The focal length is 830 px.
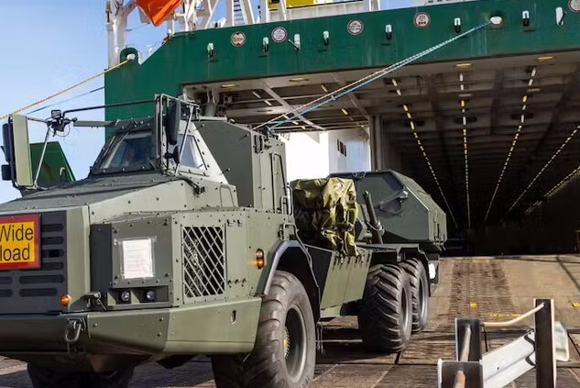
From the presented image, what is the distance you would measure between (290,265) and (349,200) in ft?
6.54

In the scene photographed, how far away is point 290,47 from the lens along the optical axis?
68.6 ft

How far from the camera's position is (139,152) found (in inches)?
282

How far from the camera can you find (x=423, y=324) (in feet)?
38.3

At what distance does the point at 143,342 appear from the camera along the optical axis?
556 cm

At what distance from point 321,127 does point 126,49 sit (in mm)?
11454

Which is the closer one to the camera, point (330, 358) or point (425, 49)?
point (330, 358)

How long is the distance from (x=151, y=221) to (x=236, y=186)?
5.82 feet

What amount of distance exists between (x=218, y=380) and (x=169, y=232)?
1513 millimetres

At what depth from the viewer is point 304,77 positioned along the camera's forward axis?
21745 millimetres

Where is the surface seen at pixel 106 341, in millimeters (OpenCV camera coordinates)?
(-1204, 964, 5540)

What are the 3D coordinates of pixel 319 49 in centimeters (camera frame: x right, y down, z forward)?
(74, -364, 2073)

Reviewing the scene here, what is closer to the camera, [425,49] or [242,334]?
[242,334]

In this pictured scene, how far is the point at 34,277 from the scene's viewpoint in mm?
5810

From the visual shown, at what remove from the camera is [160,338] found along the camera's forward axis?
5569mm

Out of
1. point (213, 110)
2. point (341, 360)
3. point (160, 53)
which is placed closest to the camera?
point (341, 360)

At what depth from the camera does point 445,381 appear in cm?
368

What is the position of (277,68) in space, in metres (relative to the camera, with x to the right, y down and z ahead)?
(-0.33, -3.22, 21.05)

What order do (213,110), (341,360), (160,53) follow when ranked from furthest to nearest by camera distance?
(160,53) > (213,110) > (341,360)

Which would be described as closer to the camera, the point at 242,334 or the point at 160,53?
the point at 242,334

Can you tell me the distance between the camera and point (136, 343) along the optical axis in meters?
5.55

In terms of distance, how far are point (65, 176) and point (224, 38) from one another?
14.4m

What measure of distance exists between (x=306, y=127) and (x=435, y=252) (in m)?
19.6
